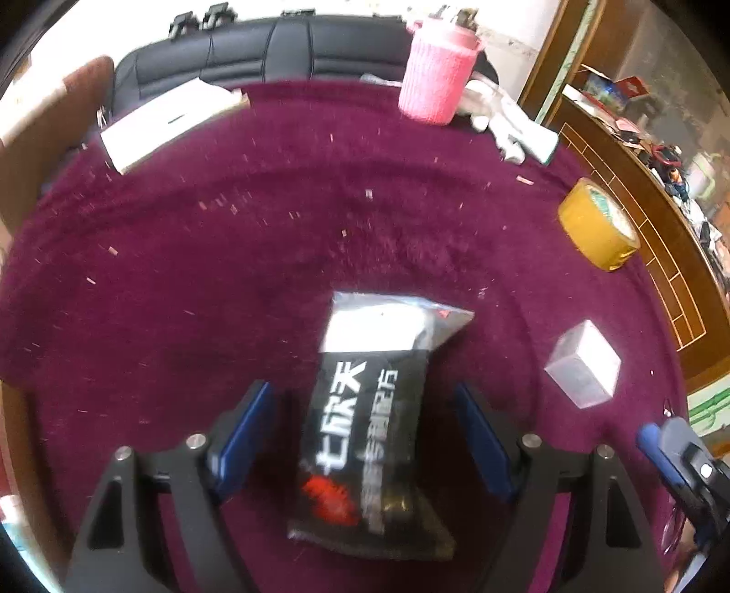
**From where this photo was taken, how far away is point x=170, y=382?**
Roughly 4.8 in

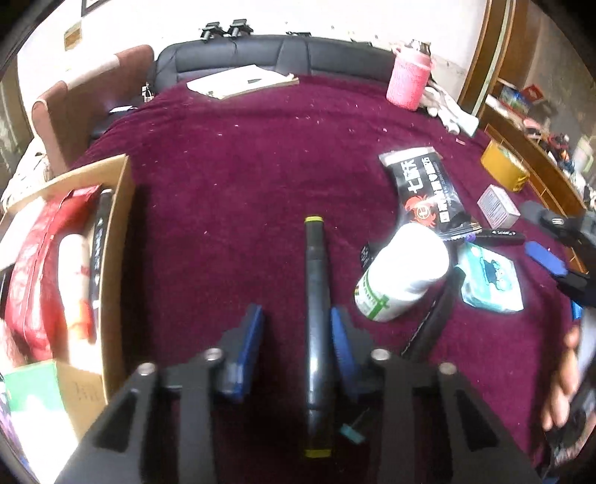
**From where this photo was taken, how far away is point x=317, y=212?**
Roughly 7.0 in

